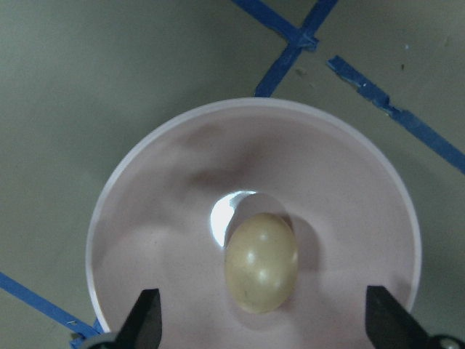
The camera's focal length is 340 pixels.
How far in the gripper's pointing direction does the egg located at x=260, y=259 lie beyond the fingertips? 2.2 cm
